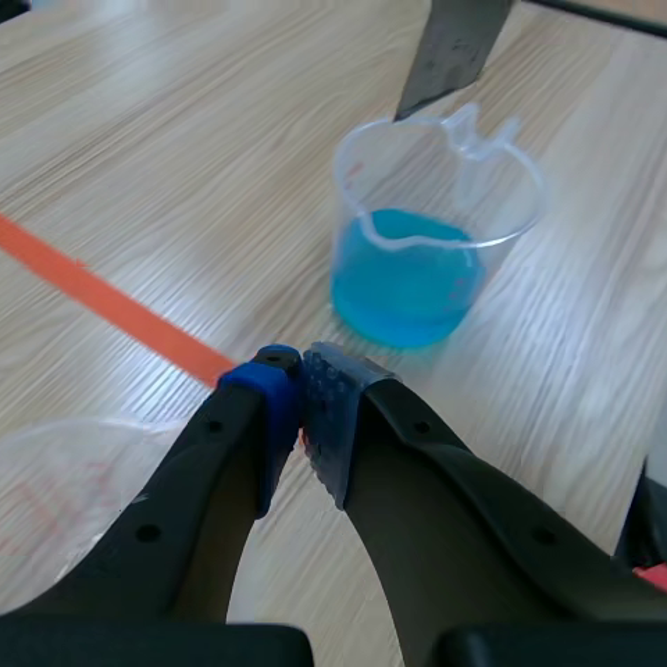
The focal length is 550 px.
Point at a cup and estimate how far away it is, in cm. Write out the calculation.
Position in the image: (441, 198)
Edge pixels: (438, 118), (438, 339)
Span in the image = 339 - 118 = 221 px
Physical span ≈ 10.9 cm
Depth = focal length × physical span / span in the image = 550 × 10.9 / 221 = 27.1 cm
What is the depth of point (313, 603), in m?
0.215
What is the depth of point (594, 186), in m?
0.375
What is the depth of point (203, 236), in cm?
33.7
